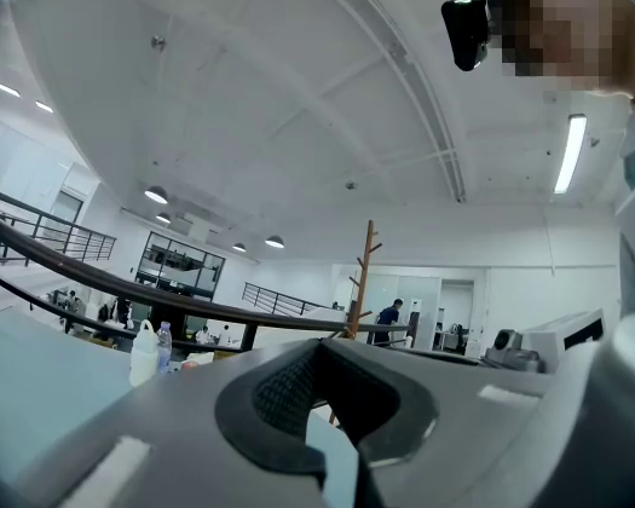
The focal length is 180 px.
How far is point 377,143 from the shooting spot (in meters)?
2.509

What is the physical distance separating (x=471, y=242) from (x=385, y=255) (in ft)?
5.507

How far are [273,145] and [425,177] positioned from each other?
2.826 m

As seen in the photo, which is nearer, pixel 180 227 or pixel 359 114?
pixel 359 114

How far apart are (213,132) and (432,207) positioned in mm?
4698

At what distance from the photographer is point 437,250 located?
306.3 cm

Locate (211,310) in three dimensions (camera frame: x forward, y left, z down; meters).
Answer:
(0.814, 0.525, 0.280)

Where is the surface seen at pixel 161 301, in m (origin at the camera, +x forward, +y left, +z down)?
(0.662, 0.695, 0.216)

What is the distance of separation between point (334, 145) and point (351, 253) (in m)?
2.395

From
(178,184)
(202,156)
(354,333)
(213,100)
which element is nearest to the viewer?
(354,333)

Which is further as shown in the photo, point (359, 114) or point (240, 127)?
point (240, 127)

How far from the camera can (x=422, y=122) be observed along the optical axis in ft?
6.021

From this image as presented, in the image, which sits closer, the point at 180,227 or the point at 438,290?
the point at 438,290

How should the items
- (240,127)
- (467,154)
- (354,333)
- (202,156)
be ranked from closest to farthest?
(354,333)
(467,154)
(240,127)
(202,156)

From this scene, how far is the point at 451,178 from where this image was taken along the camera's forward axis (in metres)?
2.453

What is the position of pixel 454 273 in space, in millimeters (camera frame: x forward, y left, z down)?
(3987, -3456, 521)

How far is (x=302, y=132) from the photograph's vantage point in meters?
2.751

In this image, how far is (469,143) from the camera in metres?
1.776

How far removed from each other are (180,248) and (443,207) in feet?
27.718

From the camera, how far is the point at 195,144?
326.1cm

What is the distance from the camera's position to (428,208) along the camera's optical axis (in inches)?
132.89

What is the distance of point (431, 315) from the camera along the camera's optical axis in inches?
160.49

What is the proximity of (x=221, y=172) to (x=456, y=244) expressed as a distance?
555.5 centimetres
